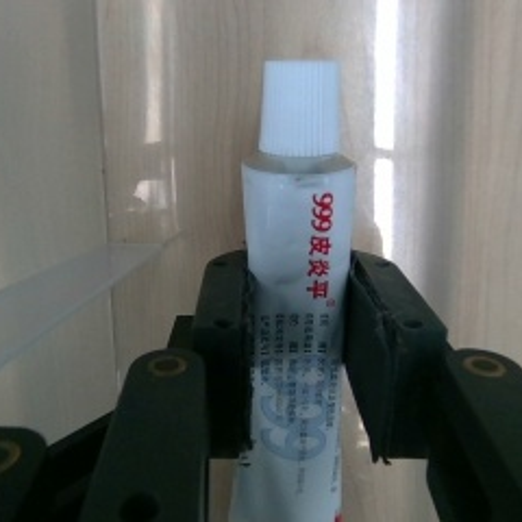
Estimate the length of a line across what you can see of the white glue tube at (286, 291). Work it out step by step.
Actual size: about 1.7 cm
Edge pixels: (255, 290), (345, 293)
Apparent size = sqrt((345 - 255)^2 + (293 - 290)^2) = 90 px
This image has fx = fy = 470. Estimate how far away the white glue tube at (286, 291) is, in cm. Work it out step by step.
Distance = focal length * actual size / apparent size = 470 * 1.7 / 90 = 8.9 cm
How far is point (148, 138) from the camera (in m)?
0.126
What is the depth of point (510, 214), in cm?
12.7
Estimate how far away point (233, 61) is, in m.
0.121
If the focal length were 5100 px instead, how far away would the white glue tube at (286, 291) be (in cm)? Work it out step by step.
Distance = focal length * actual size / apparent size = 5100 * 1.7 / 90 = 96.3 cm
